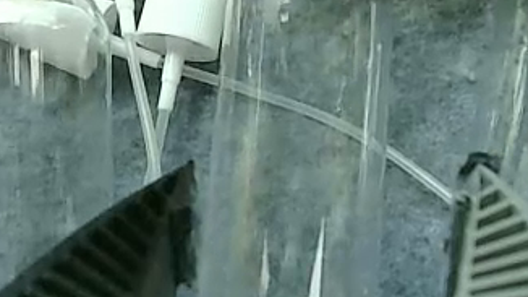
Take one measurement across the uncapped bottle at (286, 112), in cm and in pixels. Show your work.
Physical span: about 4.7 cm
Edge pixels: (216, 109), (387, 118)
Apparent span = sqrt((387 - 216)^2 + (118 - 109)^2) = 171 px
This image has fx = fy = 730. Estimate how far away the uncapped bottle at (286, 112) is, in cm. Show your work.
Distance = focal length * physical span / apparent span = 730 * 4.7 / 171 = 20.1 cm
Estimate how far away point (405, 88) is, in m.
0.200
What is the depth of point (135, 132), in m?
0.208
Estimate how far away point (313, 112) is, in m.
0.202
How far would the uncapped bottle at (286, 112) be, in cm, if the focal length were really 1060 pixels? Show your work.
Distance = focal length * physical span / apparent span = 1060 * 4.7 / 171 = 29.1 cm
